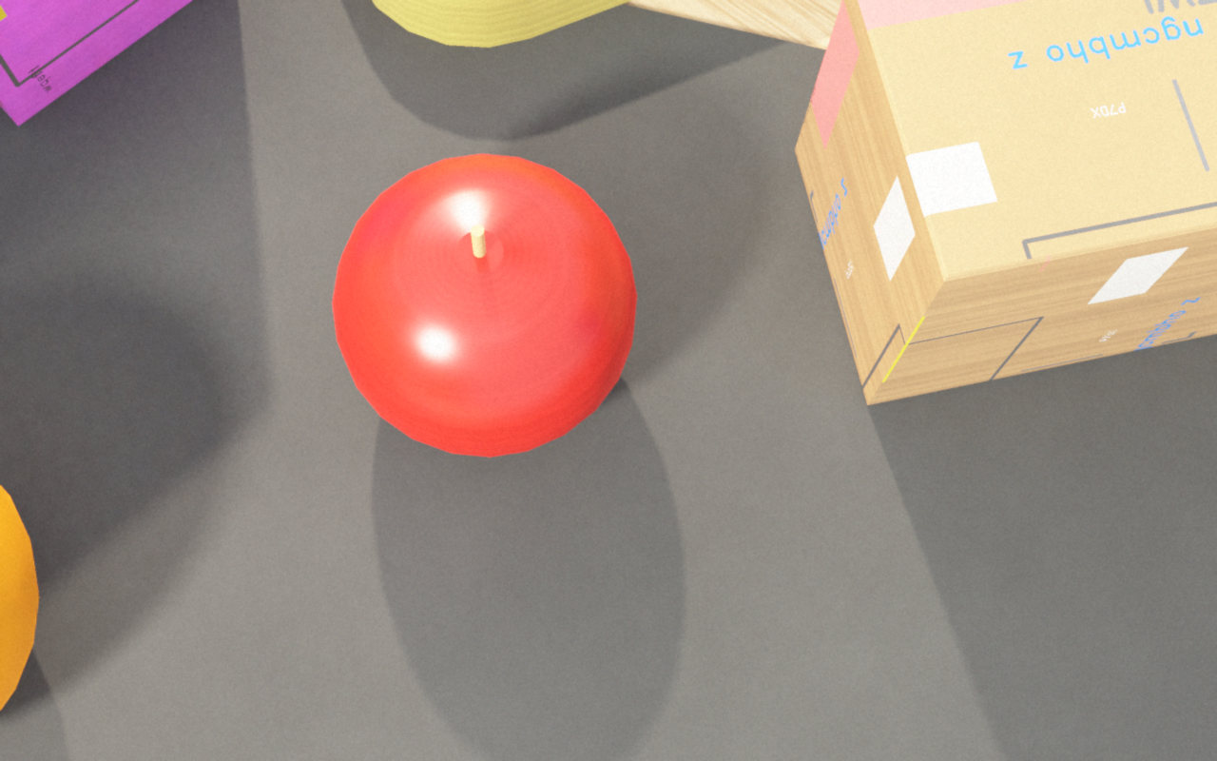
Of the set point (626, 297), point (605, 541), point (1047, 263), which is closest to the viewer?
point (1047, 263)

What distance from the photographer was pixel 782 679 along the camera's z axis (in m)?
0.343

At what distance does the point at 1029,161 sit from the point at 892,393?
0.076 meters

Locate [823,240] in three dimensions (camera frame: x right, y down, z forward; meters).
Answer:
(0.051, -0.033, 0.373)

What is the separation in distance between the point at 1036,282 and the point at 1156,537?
86 mm

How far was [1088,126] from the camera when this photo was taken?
0.301 m

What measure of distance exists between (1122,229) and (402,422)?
0.146 metres

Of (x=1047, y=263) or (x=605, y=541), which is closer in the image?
(x=1047, y=263)

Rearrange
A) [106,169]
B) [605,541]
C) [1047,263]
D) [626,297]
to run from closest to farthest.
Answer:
1. [1047,263]
2. [626,297]
3. [605,541]
4. [106,169]

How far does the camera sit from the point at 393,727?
0.338 metres

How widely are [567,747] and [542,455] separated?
0.065m

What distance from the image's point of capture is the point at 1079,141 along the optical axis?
300 millimetres

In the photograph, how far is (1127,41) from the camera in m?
0.308

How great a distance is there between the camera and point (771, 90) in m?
0.389

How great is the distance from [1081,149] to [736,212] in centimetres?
9.8

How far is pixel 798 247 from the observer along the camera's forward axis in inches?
14.80

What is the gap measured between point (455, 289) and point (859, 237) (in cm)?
9.2

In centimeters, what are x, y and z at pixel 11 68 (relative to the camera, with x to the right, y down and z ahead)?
(-13.7, -7.2, 36.1)

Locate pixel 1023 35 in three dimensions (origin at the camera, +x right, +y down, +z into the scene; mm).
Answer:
(81, -67, 307)

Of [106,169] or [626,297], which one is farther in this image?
[106,169]

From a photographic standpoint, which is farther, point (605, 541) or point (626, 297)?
point (605, 541)

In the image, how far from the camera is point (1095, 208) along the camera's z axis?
0.971ft

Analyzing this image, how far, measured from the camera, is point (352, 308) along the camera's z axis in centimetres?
31.8
